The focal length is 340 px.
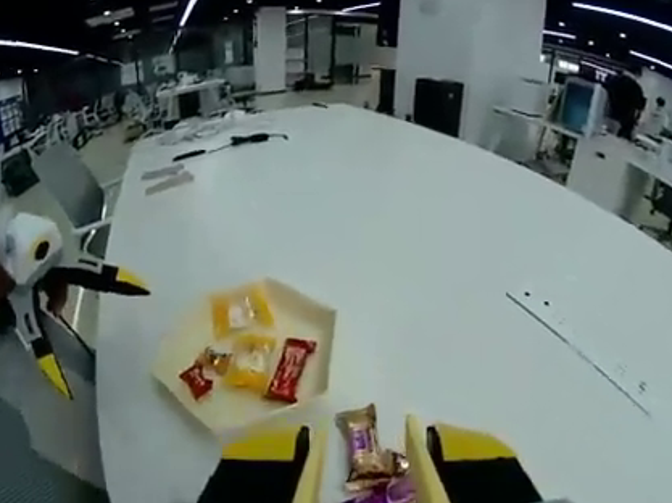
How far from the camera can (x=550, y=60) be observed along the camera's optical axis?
459.1 cm

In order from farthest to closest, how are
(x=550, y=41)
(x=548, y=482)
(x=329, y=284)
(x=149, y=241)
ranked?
1. (x=550, y=41)
2. (x=149, y=241)
3. (x=329, y=284)
4. (x=548, y=482)

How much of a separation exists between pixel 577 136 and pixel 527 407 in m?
2.230

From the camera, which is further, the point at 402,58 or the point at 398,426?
the point at 402,58

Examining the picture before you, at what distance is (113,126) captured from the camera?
529.3cm

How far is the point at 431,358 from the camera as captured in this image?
373 millimetres

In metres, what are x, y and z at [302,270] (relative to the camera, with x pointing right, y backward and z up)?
(-0.053, -0.524, -0.028)

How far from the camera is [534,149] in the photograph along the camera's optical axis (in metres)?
2.963

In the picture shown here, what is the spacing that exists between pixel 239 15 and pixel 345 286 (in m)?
6.834

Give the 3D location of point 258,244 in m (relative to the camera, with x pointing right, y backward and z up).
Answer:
(-0.136, -0.587, 0.014)

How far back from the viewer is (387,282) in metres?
0.494

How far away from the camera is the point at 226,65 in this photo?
18.232ft

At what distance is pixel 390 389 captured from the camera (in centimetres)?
34.0

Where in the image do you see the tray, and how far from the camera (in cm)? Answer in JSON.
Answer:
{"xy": [324, 321], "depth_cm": 40.0}

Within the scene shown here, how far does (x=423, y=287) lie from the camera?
48.1cm

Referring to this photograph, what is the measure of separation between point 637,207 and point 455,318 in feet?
9.285

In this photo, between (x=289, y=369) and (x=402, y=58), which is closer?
(x=289, y=369)

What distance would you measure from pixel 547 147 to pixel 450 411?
351.2 centimetres
